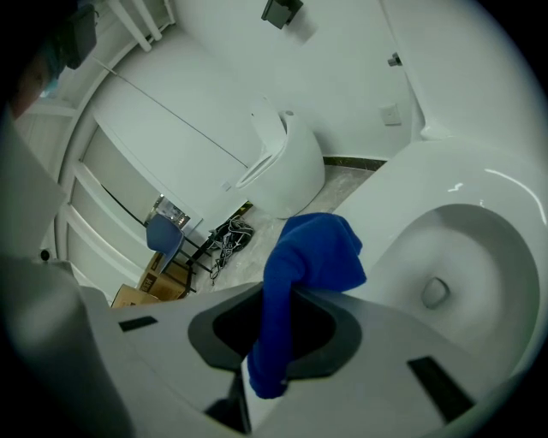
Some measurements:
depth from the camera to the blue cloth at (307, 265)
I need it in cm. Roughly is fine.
10
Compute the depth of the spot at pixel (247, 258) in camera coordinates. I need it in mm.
973
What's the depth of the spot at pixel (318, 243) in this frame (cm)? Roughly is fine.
10
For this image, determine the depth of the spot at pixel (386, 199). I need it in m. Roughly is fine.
0.13
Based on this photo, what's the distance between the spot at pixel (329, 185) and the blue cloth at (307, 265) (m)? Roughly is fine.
0.97
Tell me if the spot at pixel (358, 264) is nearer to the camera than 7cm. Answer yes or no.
no
